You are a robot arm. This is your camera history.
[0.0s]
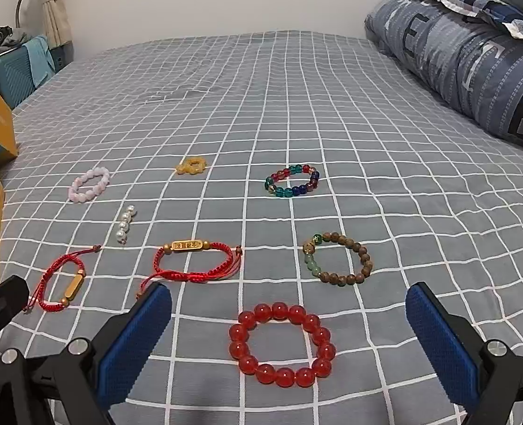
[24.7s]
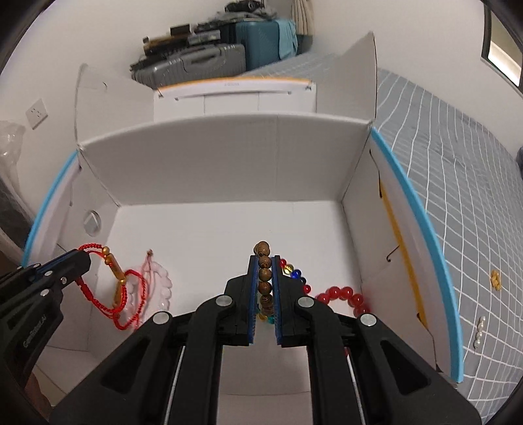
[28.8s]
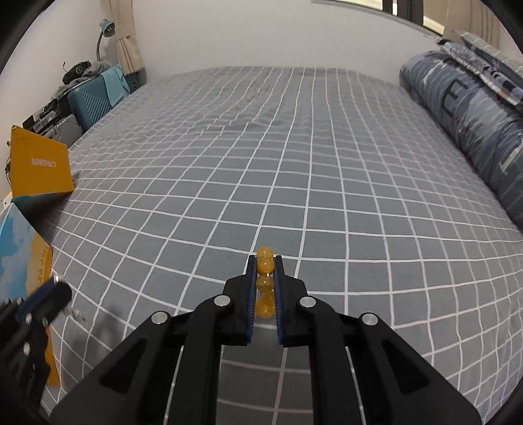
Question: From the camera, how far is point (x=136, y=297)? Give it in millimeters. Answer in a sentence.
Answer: From where the picture was taken, point (x=136, y=297) is about 161 millimeters away.

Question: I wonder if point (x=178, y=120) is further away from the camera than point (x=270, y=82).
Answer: No

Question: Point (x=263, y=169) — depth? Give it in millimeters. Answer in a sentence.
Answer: From the look of it, point (x=263, y=169) is 311 millimeters from the camera.

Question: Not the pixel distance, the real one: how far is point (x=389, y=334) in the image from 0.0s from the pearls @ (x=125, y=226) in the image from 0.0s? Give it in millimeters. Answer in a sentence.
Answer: The actual distance between point (x=389, y=334) in the image from 0.0s and the pearls @ (x=125, y=226) in the image from 0.0s is close to 268 millimeters.

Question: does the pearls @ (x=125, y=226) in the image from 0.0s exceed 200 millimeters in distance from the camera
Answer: Yes

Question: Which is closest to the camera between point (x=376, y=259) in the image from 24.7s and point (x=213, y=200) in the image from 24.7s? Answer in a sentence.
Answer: Looking at point (x=376, y=259) in the image from 24.7s and point (x=213, y=200) in the image from 24.7s, the camera sits closer to point (x=376, y=259) in the image from 24.7s.

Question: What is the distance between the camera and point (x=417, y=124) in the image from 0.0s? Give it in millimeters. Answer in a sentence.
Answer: Seen from the camera, point (x=417, y=124) in the image from 0.0s lies at a depth of 490 millimeters.

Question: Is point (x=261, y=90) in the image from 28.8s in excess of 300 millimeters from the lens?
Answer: Yes

